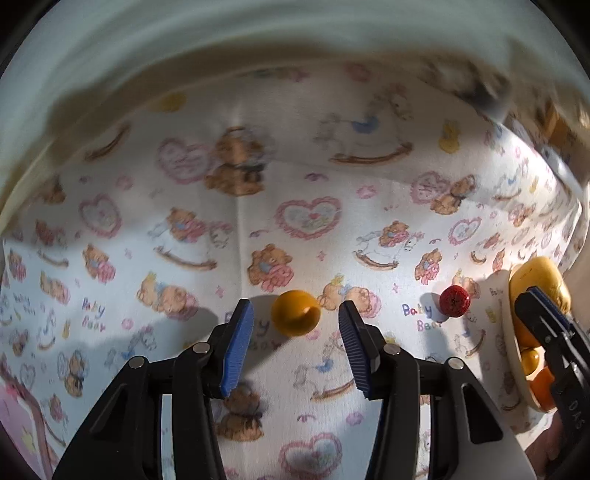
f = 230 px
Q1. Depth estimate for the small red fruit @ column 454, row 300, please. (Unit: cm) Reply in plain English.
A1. Its depth is about 15 cm.

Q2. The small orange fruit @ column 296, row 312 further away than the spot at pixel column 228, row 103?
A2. yep

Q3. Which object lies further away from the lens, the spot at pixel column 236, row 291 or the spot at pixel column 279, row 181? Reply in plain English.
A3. The farther one is the spot at pixel column 236, row 291.

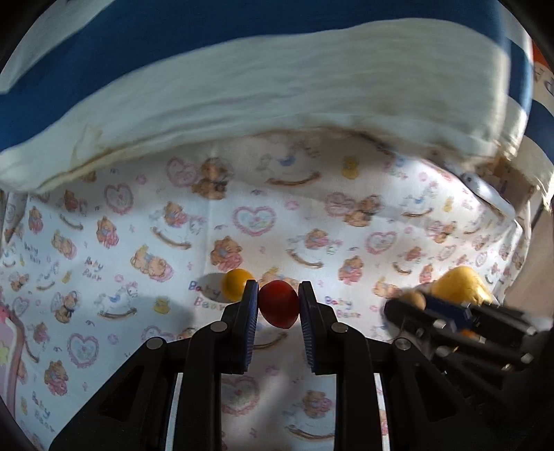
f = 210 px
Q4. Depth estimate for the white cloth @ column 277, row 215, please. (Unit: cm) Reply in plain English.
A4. Its depth is about 18 cm.

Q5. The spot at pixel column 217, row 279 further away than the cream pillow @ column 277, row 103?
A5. yep

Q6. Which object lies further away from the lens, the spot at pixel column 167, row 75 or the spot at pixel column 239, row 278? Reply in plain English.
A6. The farther one is the spot at pixel column 239, row 278.

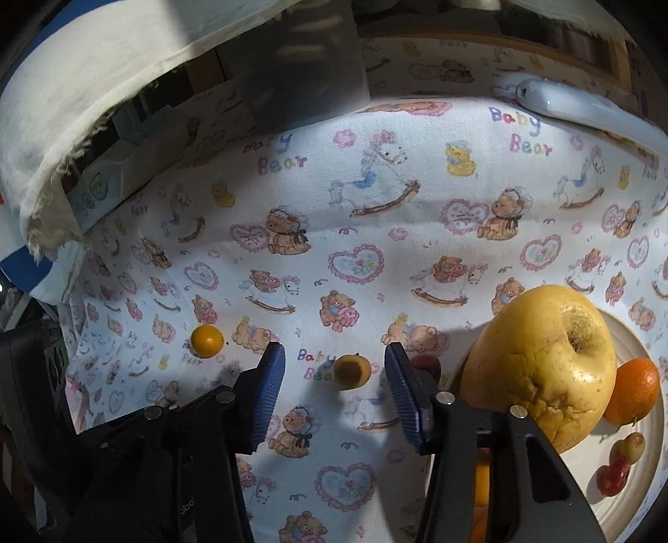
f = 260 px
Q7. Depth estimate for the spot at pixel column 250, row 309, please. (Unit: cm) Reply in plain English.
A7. Its depth is about 21 cm.

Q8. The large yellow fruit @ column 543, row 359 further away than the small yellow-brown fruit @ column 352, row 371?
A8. nope

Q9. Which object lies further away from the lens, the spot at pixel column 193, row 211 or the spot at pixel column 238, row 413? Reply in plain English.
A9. The farther one is the spot at pixel column 193, row 211.

